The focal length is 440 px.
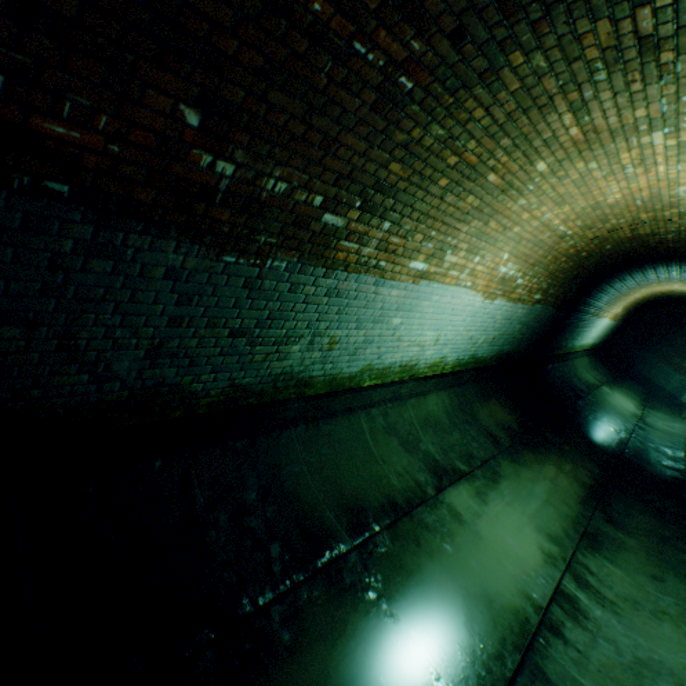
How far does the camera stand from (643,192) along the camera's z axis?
216 inches

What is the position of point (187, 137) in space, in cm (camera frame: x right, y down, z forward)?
(-80, -105, 222)

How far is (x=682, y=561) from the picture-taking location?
22.6 feet

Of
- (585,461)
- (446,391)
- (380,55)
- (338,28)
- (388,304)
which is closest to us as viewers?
(338,28)

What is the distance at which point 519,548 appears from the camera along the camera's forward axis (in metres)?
5.84

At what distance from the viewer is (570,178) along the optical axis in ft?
15.6

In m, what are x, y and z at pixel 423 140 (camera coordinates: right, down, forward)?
(0.59, -1.50, 3.22)

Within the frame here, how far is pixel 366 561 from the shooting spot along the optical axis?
4384 millimetres

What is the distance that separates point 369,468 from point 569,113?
4.08 m

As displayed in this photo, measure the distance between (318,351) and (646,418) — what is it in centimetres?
1674

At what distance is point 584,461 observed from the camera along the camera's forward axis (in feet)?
32.1

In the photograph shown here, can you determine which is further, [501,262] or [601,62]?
[501,262]

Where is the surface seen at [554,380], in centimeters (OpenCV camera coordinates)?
(652, 113, 1376)

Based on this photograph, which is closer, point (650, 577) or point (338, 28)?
point (338, 28)

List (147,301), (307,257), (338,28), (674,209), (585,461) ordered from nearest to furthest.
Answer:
(338,28)
(147,301)
(307,257)
(674,209)
(585,461)

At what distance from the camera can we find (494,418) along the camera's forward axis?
8769mm

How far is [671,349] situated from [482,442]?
21039 mm

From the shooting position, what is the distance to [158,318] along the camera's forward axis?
2.90 m

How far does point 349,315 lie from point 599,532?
18.8 ft

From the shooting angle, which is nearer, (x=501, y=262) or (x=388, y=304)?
(x=388, y=304)

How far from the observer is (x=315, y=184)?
9.82ft

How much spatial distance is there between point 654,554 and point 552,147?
6.60 meters

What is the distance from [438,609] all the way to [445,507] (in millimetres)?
1573
